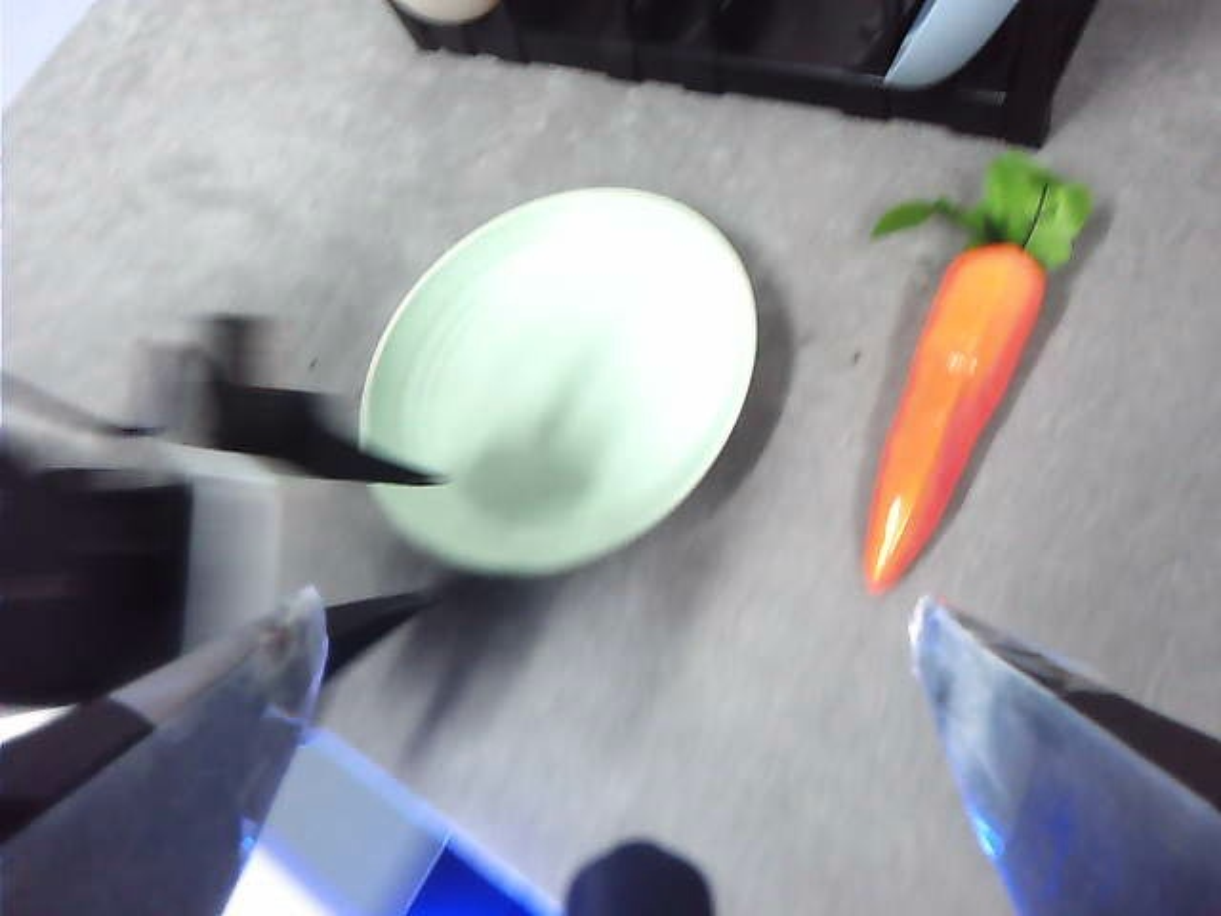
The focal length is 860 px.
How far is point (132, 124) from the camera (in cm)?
64.9
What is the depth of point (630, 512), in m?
0.380
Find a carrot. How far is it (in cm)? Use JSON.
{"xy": [1027, 220], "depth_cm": 34.9}
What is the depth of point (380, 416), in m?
0.431
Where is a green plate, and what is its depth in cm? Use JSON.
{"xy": [565, 363], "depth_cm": 42.9}
